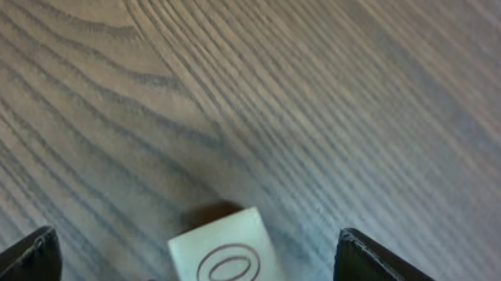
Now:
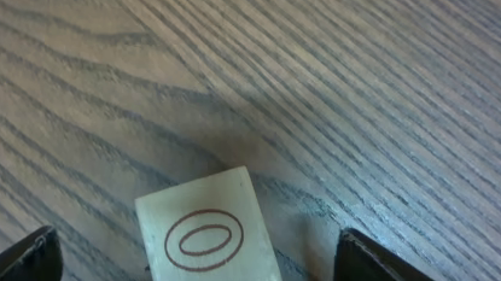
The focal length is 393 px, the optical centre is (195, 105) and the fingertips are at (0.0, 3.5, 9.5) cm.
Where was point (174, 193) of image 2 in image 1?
[202, 232]
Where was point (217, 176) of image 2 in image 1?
[235, 217]
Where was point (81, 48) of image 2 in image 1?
[114, 81]
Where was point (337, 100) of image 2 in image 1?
[324, 163]
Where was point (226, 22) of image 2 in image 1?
[242, 80]
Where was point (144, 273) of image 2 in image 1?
out of view
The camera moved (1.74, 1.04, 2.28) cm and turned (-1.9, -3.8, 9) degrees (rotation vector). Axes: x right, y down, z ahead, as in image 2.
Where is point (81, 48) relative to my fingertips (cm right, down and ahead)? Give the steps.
In image 1: (114, 81)
Lens distortion: small
Corrected for the turn = (114, 81) rotated by (1.9, 3.8, -9) degrees = (137, 79)
Disparity in x = 137 - 81 = 56 px
Pixels from centre = 137 - 195 = -58 px
Depth = (focal length * move right - pixels from centre * move ahead) / disparity = (393 * 1.74 - (-58) * 2.28) / 56 = (683.82 - (-132.24)) / 56 = 816.06 / 56 = 14.6 cm
Right of the camera = (x - centre x) * depth / focal length = (81 - 195) * 14.6 / 393 = -4.2 cm
Down from the camera = (y - centre y) * depth / focal length = (48 - 105) * 14.6 / 393 = -2.1 cm
Offset = (right, down, depth) - fingertips = (-4.2, -2.1, 14.6) - (0.0, 3.5, 9.5) = (-4.2, -5.6, 5.1) cm
If I closed now, would that point be between the fingertips? no
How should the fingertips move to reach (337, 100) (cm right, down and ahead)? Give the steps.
In image 1: (324, 163)
Lens distortion: small
Corrected for the turn = (324, 163) rotated by (1.9, 3.8, -9) degrees = (360, 128)
Disparity in y = 128 - 100 = 28 px
Pixels from centre = 128 - 105 = 23 px
Depth = (focal length * move down - pixels from centre * move ahead) / disparity = (393 * 1.04 - 23 * 2.28) / 28 = (408.72 - 52.44) / 28 = 356.28 / 28 = 12.7 cm
Right of the camera = (x - centre x) * depth / focal length = (337 - 195) * 12.7 / 393 = 4.6 cm
Down from the camera = (y - centre y) * depth / focal length = (100 - 105) * 12.7 / 393 = -0.2 cm
Offset = (right, down, depth) - fingertips = (4.6, -0.2, 12.7) - (0.0, 3.5, 9.5) = (4.6, -3.7, 3.2) cm
If I closed now, would that point be between the fingertips? no
